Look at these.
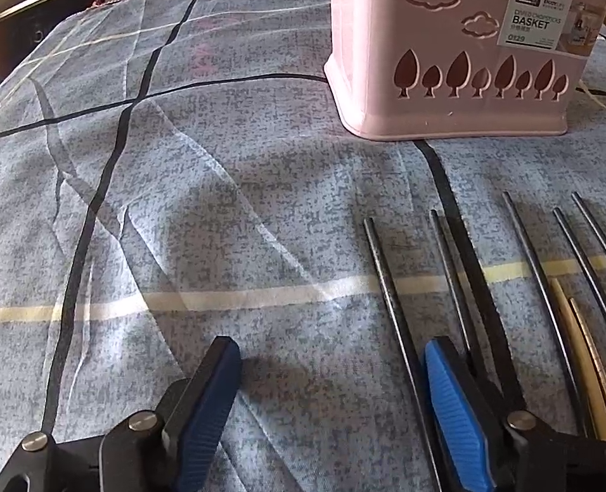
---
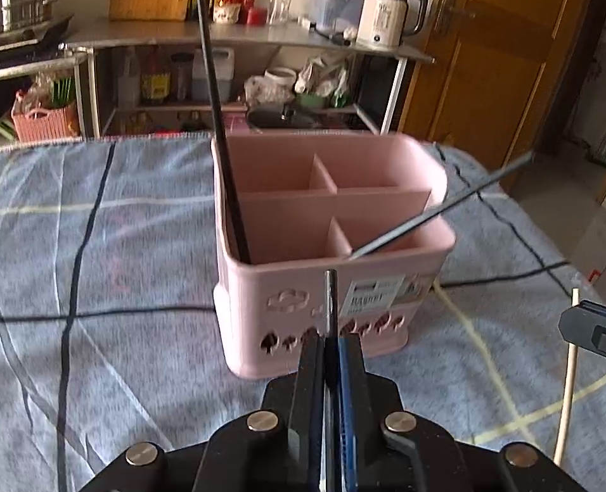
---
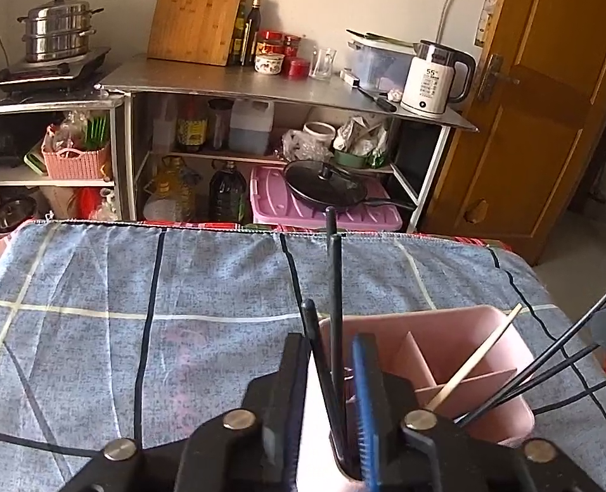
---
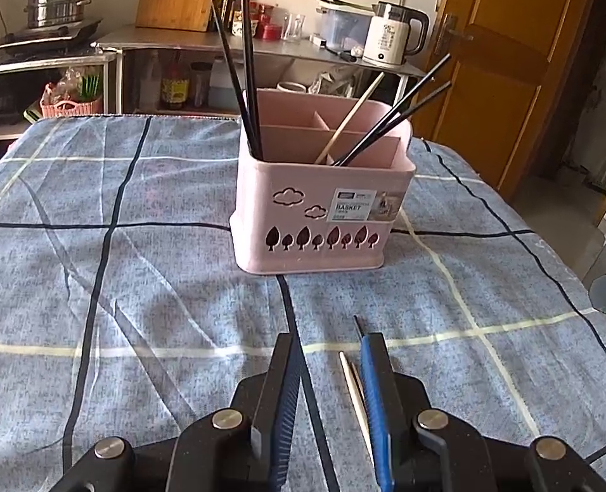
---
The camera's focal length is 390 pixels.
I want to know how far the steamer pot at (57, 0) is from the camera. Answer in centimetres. 95.8
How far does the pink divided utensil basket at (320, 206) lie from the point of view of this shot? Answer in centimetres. 32.7
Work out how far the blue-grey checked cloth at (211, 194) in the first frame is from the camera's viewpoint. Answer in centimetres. 16.7
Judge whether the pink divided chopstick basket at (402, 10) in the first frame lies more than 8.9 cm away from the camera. yes
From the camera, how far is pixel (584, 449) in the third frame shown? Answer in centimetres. 29.5
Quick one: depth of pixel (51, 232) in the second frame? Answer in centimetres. 34.3
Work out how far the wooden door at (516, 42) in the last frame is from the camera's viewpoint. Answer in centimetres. 134.6
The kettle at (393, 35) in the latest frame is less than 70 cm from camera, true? no
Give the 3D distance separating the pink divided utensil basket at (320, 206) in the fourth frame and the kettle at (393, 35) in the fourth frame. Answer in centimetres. 114.6
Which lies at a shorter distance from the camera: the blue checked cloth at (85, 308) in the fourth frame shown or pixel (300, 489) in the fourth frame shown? pixel (300, 489) in the fourth frame shown
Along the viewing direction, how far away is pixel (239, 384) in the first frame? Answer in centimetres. 11.6
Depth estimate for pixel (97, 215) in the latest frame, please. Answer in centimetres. 37.1
